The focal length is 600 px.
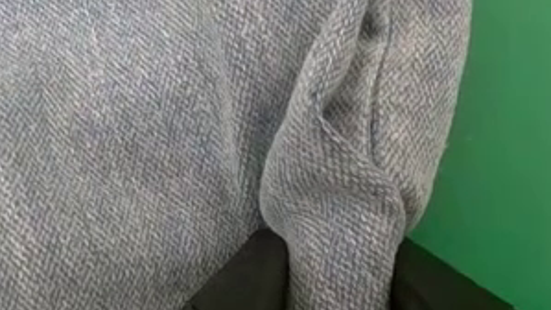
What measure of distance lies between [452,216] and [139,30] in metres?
0.07

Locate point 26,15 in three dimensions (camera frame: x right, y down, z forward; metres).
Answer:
(-0.052, -0.029, 0.121)

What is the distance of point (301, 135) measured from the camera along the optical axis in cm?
9.8

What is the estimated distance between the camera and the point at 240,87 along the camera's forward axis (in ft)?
0.38

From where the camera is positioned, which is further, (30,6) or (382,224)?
(30,6)

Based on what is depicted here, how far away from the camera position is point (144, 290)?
0.364 feet

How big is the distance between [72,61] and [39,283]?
44 mm

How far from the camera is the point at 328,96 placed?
100mm

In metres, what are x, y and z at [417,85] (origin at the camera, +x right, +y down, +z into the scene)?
(0.024, -0.012, 0.104)

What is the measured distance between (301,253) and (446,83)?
0.133 feet

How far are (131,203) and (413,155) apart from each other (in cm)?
5.3

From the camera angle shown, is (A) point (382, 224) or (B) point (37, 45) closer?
(A) point (382, 224)

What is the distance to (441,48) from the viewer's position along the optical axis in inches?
4.20

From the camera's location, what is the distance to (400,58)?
0.10m

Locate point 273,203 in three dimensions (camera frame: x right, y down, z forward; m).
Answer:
(0.000, 0.008, 0.101)

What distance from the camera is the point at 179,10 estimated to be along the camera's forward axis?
0.394 ft

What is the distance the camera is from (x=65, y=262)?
110 millimetres

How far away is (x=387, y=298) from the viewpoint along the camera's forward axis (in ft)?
0.29
